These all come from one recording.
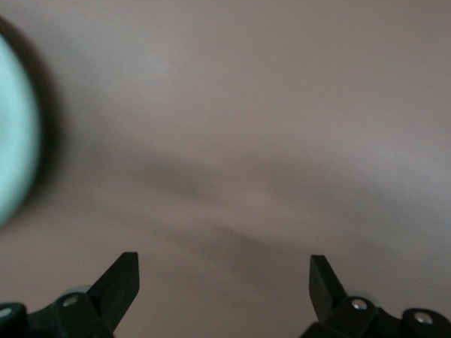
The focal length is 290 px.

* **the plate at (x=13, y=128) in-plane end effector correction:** Left: 16.7cm; up: 8.2cm
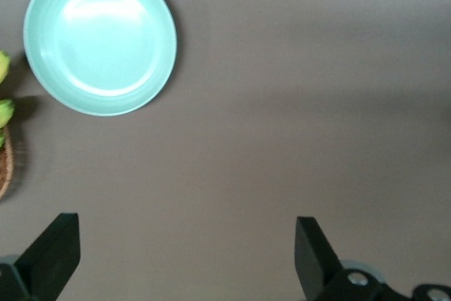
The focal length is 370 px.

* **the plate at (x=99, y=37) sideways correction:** Left: 14.0cm
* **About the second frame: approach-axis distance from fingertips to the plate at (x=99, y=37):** 33.9cm
